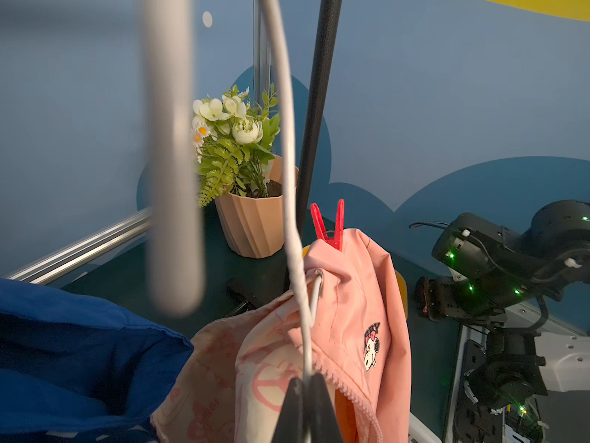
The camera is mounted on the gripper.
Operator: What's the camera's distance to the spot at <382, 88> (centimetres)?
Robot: Roughly 57.5 cm
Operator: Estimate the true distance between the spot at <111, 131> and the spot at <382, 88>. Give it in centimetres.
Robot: Roughly 56.1 cm
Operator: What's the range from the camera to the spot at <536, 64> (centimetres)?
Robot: Roughly 44.3 cm
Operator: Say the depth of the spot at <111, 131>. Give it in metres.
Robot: Roughly 0.480 m
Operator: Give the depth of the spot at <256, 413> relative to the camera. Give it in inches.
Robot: Roughly 4.3 in
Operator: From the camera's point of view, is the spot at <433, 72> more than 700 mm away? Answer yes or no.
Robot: No
